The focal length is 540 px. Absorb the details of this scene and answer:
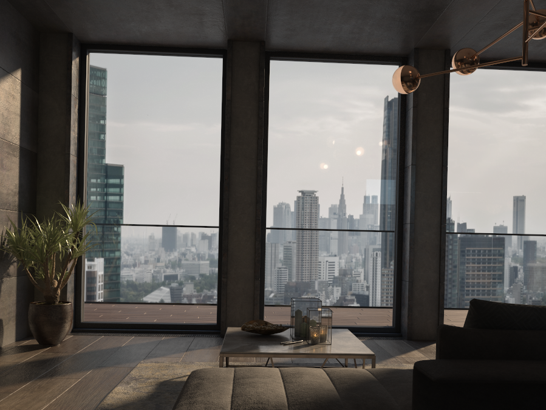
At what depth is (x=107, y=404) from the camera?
3.01 metres

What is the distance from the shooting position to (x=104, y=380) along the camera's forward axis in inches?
142

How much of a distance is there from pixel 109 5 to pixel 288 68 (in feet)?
6.27

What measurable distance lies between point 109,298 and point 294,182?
232cm

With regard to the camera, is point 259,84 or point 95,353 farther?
point 259,84

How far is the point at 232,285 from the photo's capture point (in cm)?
542

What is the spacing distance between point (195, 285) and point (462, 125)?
3.37 metres

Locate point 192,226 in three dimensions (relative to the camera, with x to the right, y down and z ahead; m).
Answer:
(-0.85, 0.23, 5.71)

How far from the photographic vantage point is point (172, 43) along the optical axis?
5704 mm

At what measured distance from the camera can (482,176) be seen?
5867 millimetres

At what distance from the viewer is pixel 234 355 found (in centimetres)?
311

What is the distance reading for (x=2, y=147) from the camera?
15.4ft

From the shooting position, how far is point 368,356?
10.3ft

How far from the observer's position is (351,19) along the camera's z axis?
4979mm

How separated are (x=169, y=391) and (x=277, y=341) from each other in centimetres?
75

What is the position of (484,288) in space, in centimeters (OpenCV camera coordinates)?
(232, 91, 578)

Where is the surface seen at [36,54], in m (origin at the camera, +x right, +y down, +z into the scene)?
(-2.32, -1.47, 5.44)

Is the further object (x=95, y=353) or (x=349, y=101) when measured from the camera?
(x=349, y=101)

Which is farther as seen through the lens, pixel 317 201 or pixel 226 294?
pixel 317 201

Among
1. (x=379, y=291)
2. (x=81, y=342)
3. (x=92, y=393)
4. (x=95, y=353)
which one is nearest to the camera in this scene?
(x=92, y=393)

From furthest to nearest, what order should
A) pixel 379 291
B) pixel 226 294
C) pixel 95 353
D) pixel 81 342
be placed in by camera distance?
pixel 379 291 → pixel 226 294 → pixel 81 342 → pixel 95 353

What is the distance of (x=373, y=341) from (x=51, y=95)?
13.3 feet

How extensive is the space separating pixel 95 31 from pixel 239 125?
1675 millimetres
